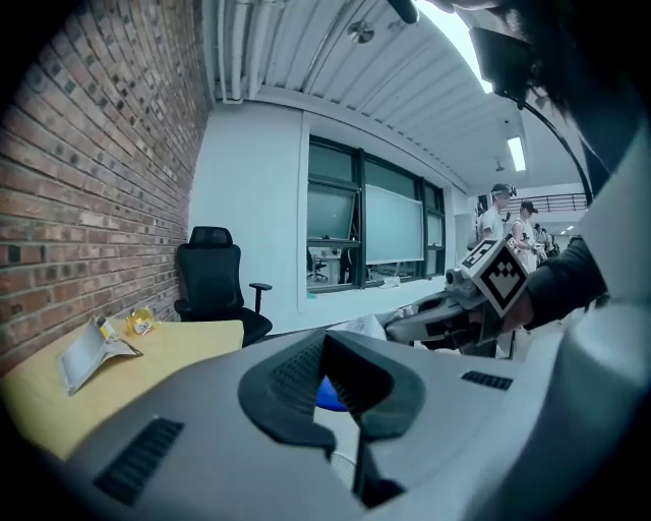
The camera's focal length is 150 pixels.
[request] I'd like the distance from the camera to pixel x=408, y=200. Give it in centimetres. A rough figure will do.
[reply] 272 cm
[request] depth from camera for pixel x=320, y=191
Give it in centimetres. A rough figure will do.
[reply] 203 cm
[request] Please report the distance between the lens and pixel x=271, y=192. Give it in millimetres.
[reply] 1417 mm
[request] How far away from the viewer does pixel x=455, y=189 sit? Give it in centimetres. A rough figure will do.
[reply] 305 cm
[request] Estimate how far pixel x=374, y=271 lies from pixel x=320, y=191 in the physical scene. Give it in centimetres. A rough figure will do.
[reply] 152 cm
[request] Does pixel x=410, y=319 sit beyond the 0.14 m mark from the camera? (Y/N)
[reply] Y
